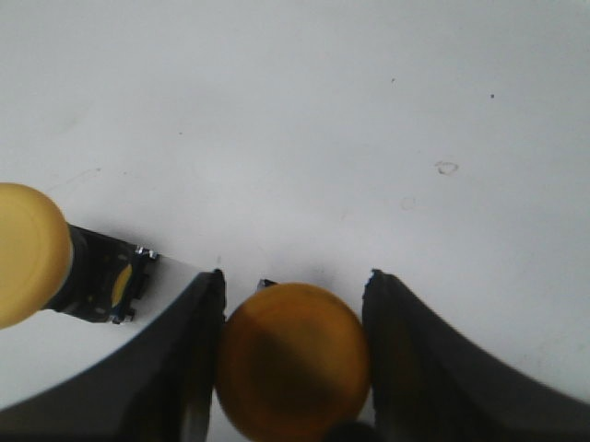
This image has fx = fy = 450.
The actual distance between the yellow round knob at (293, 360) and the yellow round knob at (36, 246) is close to 3 in.
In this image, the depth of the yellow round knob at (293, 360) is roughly 4 in.
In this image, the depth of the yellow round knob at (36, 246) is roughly 5 in.
